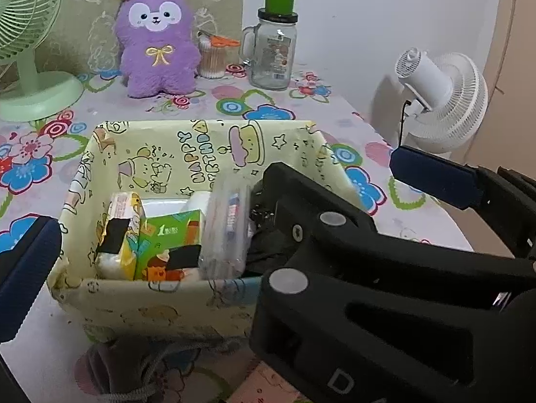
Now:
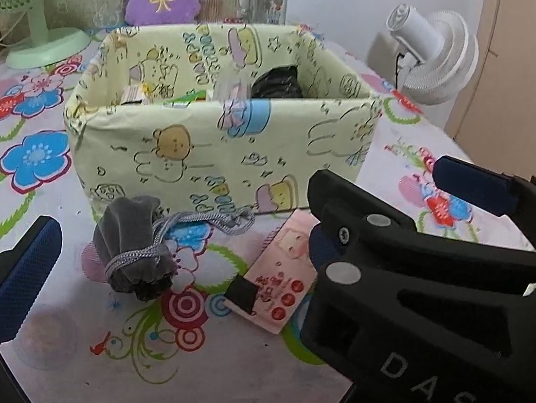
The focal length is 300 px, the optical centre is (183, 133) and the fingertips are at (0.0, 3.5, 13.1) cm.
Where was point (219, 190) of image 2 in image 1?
[206, 332]
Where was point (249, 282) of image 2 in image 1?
out of view
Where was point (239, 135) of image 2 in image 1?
[230, 305]
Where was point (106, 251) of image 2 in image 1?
[97, 385]
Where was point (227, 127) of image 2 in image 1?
[216, 305]
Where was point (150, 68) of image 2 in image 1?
[140, 165]
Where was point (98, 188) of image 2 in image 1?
[87, 325]
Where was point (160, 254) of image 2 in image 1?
[147, 395]
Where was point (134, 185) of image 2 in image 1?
[123, 327]
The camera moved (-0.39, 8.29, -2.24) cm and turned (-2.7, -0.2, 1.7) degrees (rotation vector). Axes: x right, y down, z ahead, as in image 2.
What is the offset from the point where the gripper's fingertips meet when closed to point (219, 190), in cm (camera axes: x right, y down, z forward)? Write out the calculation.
Same point in image 1: (206, 332)
Lens distortion: too large to triangulate
Estimated depth ≈ 19.3 cm
Right of the camera = (x − centre x) × depth / focal length = (219 − 183) × 19.3 / 300 = 2.3 cm
Down from the camera = (y − centre y) × depth / focal length = (190 − 133) × 19.3 / 300 = 3.7 cm
From the fingertips = (right, down, depth) − fingertips = (2.3, 3.7, 19.3) − (0.0, 3.5, 13.1) = (2.3, 0.2, 6.2) cm
Between the fingers? no
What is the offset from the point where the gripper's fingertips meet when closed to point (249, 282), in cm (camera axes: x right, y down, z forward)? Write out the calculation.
Same point in image 1: out of view, so can't triangulate
Estimated depth ≈ 16.8 cm
Right of the camera ≈ 4.1 cm
Down from the camera ≈ 9.3 cm
From the fingertips = (right, down, depth) − fingertips = (4.1, 9.3, 16.8) − (0.0, 3.5, 13.1) = (4.1, 5.8, 3.7) cm
Between the fingers? no
